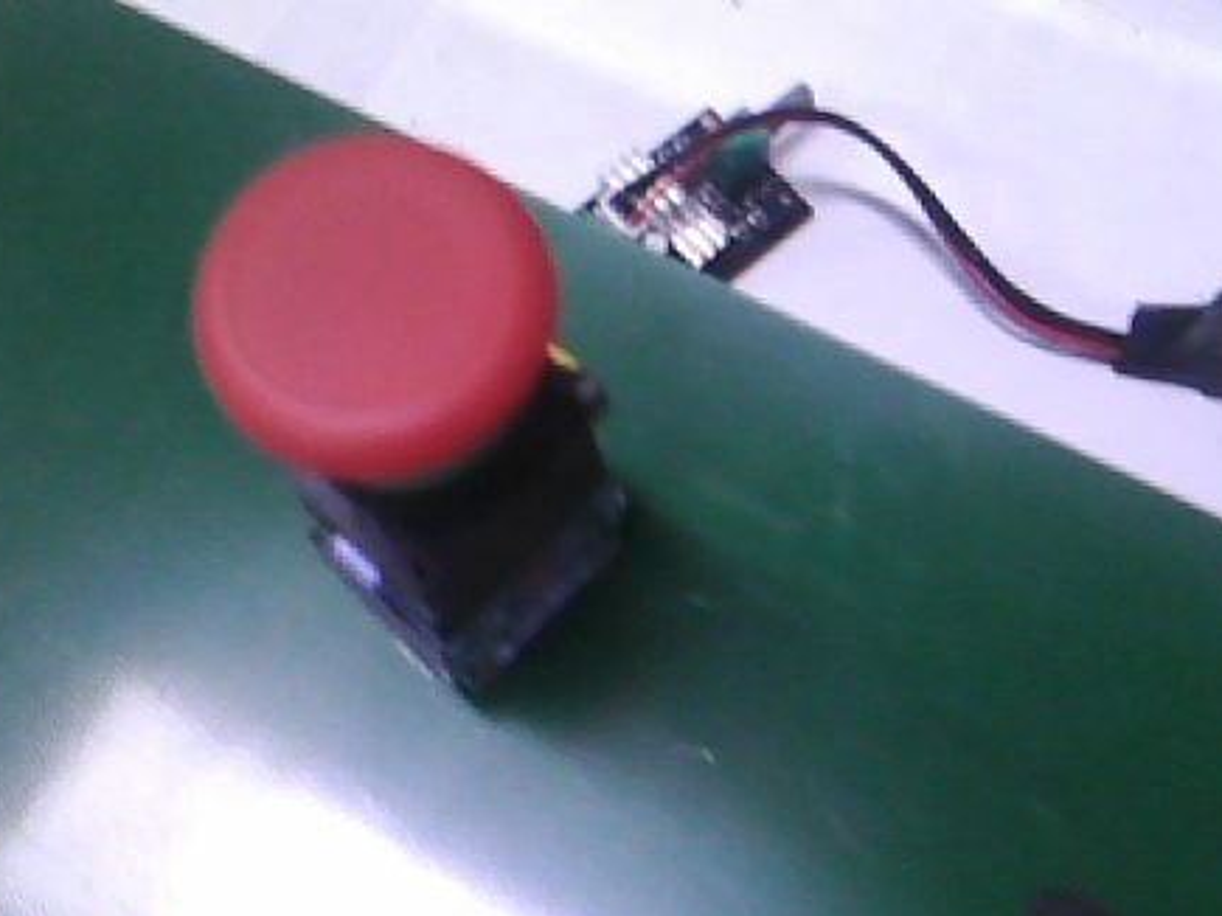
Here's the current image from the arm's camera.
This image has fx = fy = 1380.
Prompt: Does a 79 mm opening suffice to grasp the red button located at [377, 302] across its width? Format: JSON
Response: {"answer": true}

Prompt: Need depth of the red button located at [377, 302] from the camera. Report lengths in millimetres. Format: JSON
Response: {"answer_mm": 129}

